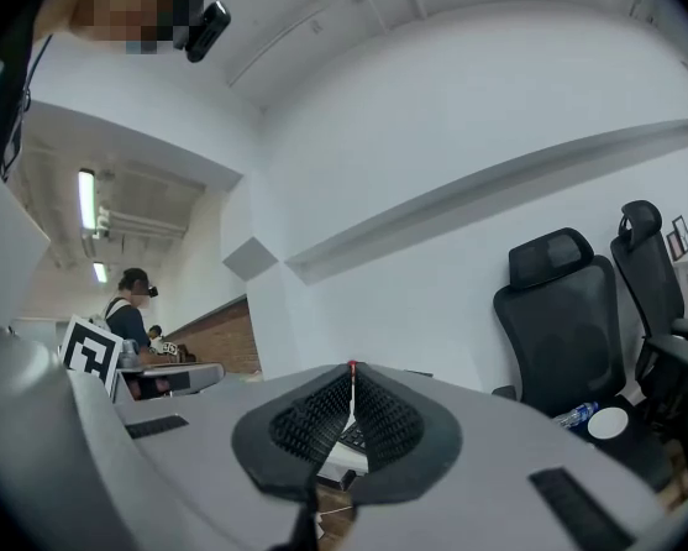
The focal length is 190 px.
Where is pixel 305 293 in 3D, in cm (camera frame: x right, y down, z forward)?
(-25.3, 11.9, 121.8)

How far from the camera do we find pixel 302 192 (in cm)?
107.7

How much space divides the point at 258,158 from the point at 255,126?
1.422 ft

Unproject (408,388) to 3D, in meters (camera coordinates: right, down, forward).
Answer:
(0.029, 0.052, 0.076)

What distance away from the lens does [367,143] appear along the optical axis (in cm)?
87.5

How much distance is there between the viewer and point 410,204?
809 millimetres

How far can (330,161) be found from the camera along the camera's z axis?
98.7cm

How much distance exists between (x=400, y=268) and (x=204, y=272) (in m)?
2.081

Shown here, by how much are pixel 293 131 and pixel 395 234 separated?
1.108 meters

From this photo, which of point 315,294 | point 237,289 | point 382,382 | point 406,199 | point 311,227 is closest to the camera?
point 382,382

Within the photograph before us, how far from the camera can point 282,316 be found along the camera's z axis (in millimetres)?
1100

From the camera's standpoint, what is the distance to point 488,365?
0.710 m

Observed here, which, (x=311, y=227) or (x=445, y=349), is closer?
(x=445, y=349)

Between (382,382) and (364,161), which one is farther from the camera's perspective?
(364,161)

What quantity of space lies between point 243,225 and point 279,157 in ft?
1.973

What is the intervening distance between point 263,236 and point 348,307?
2.167 ft

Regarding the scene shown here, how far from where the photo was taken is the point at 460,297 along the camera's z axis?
0.798m

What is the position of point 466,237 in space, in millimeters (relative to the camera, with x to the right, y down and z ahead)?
(586, -179, 785)

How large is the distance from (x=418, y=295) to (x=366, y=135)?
91.8 cm

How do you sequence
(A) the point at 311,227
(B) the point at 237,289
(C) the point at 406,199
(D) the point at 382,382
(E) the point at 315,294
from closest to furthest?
(D) the point at 382,382 < (C) the point at 406,199 < (A) the point at 311,227 < (E) the point at 315,294 < (B) the point at 237,289

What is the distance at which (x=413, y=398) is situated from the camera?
6.8 centimetres

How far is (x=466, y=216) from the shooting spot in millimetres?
783

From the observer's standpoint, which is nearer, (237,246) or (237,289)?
(237,246)
